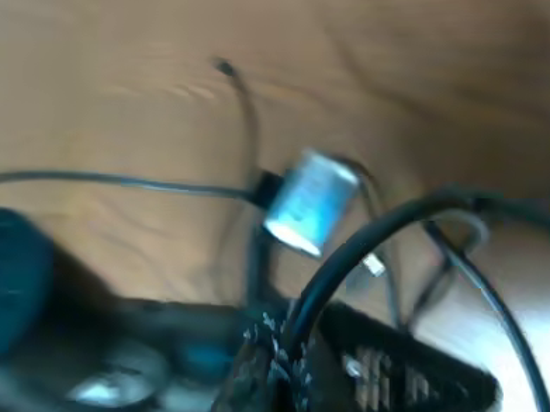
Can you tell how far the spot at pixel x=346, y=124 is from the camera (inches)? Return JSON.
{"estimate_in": 14.5}
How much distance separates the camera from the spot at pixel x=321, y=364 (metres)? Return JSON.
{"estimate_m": 0.079}
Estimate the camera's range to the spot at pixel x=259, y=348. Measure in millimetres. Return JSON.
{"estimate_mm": 90}
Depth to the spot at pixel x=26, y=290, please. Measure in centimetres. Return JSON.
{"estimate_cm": 14.1}
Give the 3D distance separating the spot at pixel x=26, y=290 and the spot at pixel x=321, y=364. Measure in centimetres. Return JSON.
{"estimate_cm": 10.5}
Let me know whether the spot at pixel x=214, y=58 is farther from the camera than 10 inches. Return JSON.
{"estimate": true}
